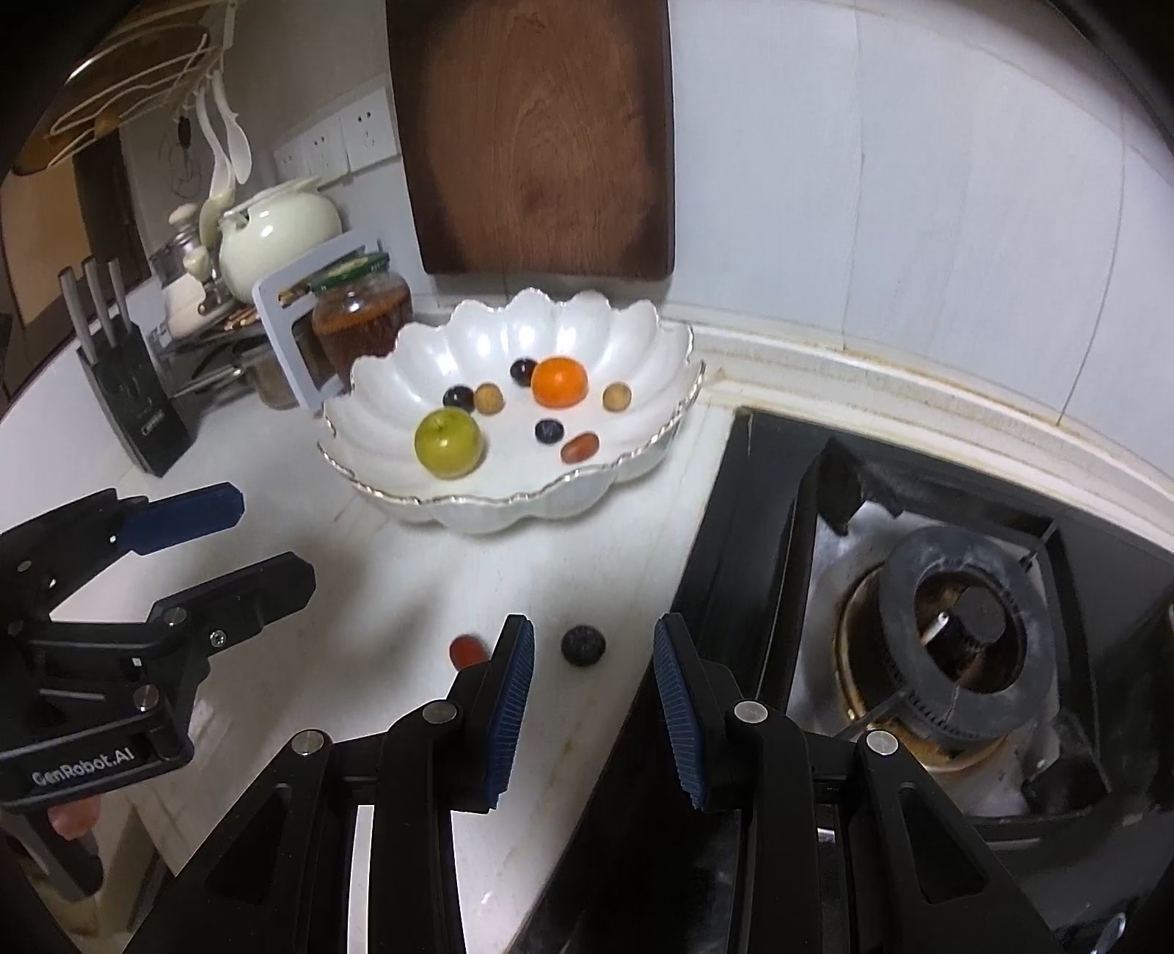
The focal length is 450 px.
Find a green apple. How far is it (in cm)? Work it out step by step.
Location: (450, 445)
Edge pixels: (437, 409), (459, 476)
Span in the image = sqrt((459 - 437)^2 + (476 - 409)^2) = 71 px
Actual span: about 4.8 cm
Distance from the camera = focal length * actual span / span in the image = 450 * 4.8 / 71 = 30.4 cm
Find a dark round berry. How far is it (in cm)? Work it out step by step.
Location: (585, 643)
Edge pixels: (560, 646), (605, 646)
Span in the image = 605 - 560 = 45 px
Actual span: about 2.2 cm
Distance from the camera = focal length * actual span / span in the image = 450 * 2.2 / 45 = 22.0 cm
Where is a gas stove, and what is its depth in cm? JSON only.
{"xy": [862, 581], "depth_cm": 22.0}
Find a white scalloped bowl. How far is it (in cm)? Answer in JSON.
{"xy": [523, 478], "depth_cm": 30.6}
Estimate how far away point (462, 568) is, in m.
0.268
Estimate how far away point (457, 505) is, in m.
0.210
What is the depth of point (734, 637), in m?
0.217
